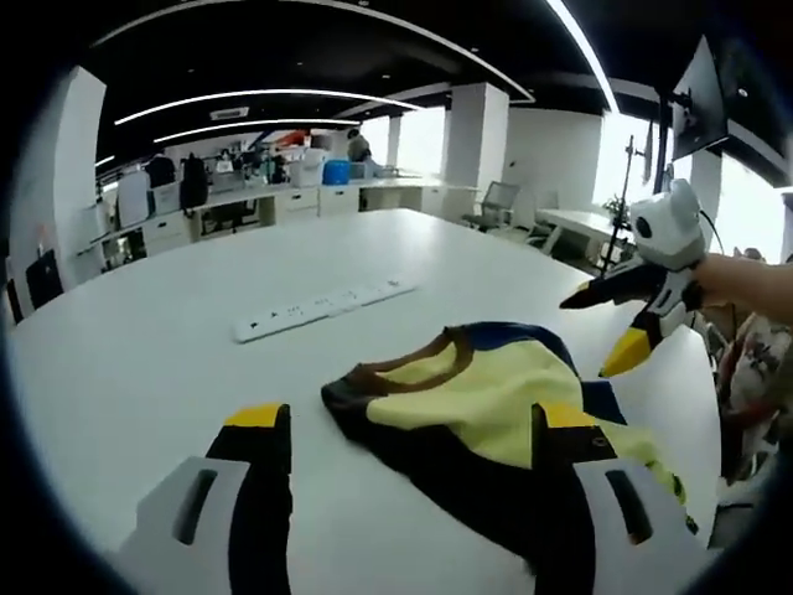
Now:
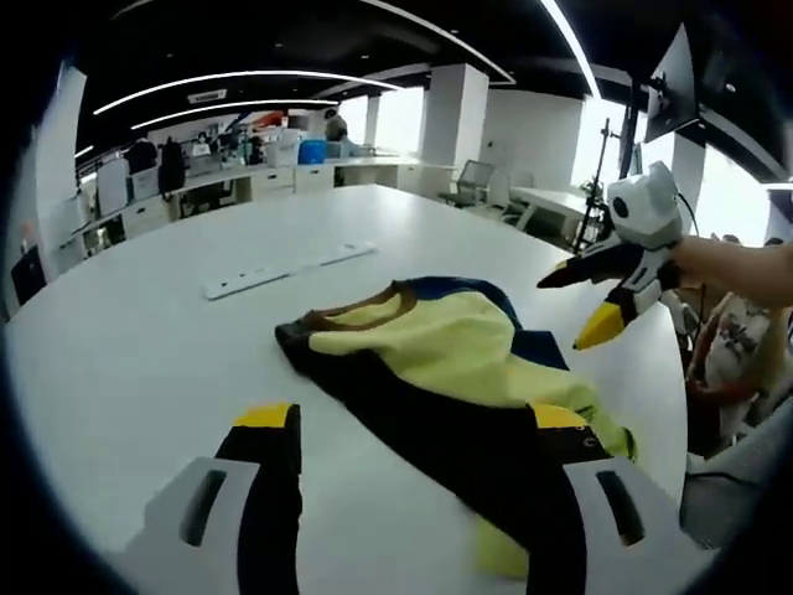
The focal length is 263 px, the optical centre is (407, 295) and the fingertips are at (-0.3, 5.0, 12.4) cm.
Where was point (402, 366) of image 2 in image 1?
[476, 440]
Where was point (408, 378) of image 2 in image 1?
[482, 452]
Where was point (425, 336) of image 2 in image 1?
[500, 404]
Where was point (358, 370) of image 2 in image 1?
[428, 443]
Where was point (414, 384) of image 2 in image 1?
[488, 458]
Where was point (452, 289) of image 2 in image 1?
[511, 337]
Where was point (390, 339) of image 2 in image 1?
[462, 410]
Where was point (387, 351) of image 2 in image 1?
[461, 426]
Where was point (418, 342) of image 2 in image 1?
[495, 414]
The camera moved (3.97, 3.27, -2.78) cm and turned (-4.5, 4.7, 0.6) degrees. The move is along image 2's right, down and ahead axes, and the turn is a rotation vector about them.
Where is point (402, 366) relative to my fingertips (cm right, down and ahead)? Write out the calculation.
Match in image 1: (476, 440)
Lens distortion: too large to triangulate
Depth by eye: about 19.8 cm
Right of the camera: about -0.5 cm
Down from the camera: about 5.5 cm
Offset = (right, down, depth) - fingertips = (-0.5, 5.5, 19.8) - (-0.3, 5.0, 12.4) = (-0.2, 0.5, 7.4) cm
If I closed now, would that point be between the fingertips? no
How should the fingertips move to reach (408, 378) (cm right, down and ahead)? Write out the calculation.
Match in image 1: (482, 452)
Lens distortion: too large to triangulate
Depth by eye: about 19.4 cm
Right of the camera: about 0.0 cm
Down from the camera: about 6.4 cm
Offset = (right, down, depth) - fingertips = (0.0, 6.4, 19.4) - (-0.3, 5.0, 12.4) = (0.3, 1.4, 7.0) cm
If I closed now, would that point be between the fingertips? no
